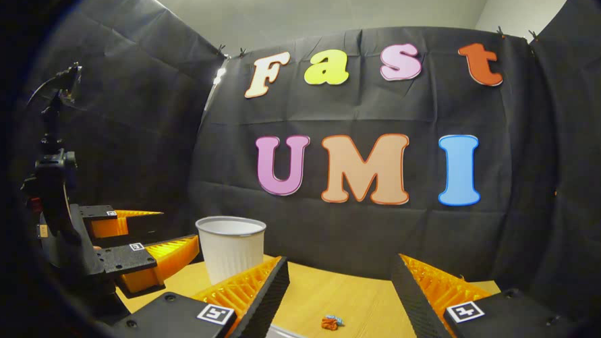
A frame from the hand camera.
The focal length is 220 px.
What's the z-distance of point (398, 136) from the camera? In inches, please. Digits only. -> 33.3
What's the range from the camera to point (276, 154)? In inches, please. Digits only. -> 43.2
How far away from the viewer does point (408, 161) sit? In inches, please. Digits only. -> 32.0
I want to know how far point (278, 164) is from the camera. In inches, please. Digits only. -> 42.7
